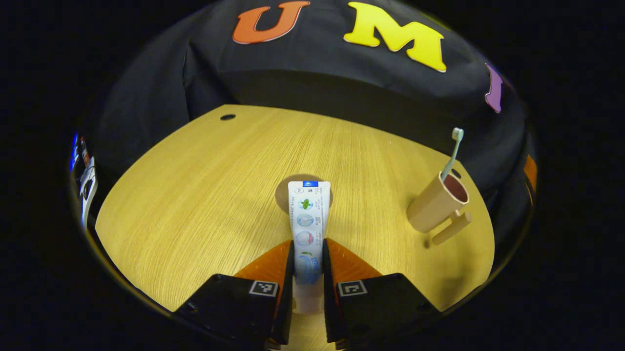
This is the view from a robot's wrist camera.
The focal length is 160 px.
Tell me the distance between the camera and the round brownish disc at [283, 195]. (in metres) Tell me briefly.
Approximately 0.234 metres.
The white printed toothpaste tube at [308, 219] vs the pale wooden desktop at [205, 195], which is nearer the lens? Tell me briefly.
The closer one is the white printed toothpaste tube.
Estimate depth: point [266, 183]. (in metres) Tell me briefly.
Roughly 0.248 metres from the viewpoint.
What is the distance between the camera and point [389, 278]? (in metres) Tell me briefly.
Its depth is about 0.065 metres.
